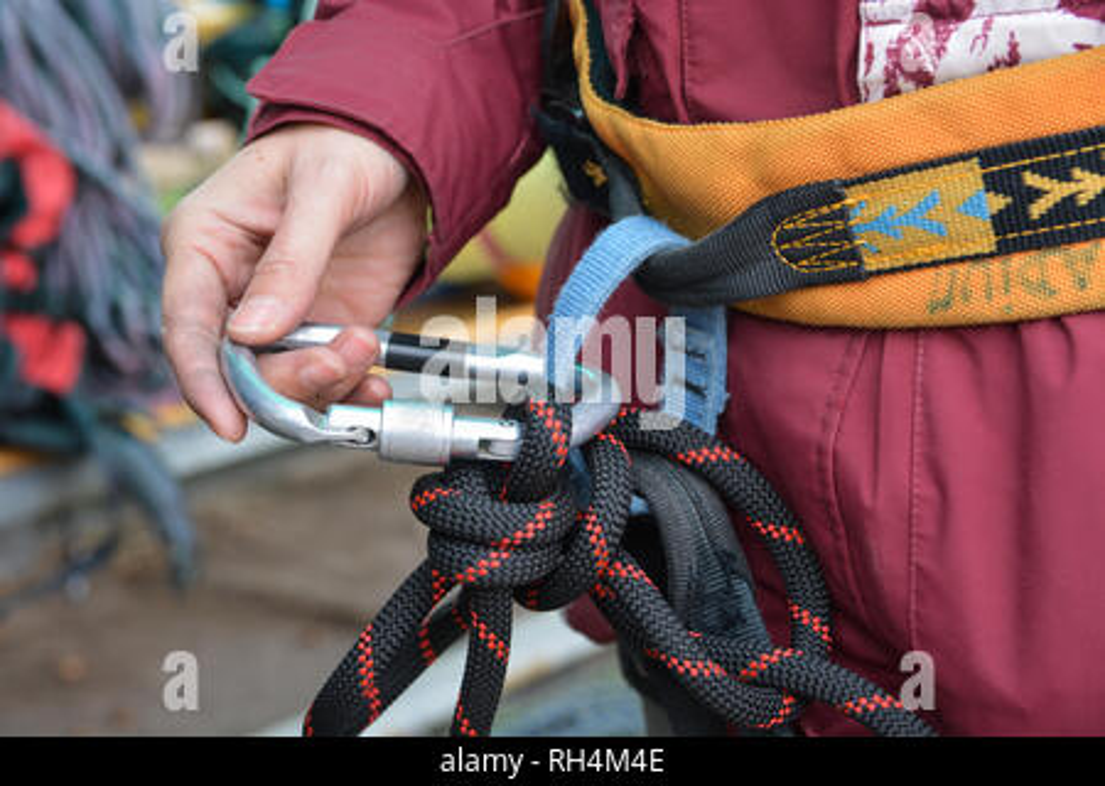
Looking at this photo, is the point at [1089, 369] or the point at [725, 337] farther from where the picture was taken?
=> the point at [725, 337]
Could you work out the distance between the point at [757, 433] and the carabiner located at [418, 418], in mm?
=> 109 mm
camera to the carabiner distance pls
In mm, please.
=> 474 mm
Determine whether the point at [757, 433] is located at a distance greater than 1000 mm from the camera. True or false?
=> false
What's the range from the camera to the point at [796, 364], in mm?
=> 501 mm
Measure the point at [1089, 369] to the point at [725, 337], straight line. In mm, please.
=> 113 mm
